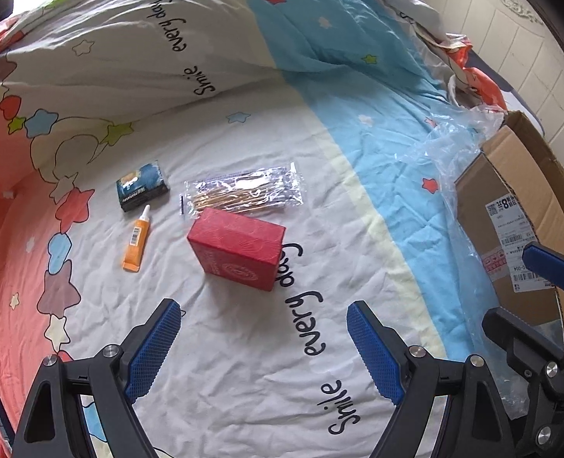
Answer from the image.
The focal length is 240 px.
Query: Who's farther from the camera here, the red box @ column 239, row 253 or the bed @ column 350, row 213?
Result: the bed
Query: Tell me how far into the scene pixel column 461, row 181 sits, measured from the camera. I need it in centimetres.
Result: roughly 23.8 centimetres
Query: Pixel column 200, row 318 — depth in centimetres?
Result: roughly 20.6 centimetres
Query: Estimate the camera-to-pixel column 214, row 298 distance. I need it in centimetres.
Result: roughly 21.5 centimetres
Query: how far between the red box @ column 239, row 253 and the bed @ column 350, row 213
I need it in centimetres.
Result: roughly 14.9 centimetres
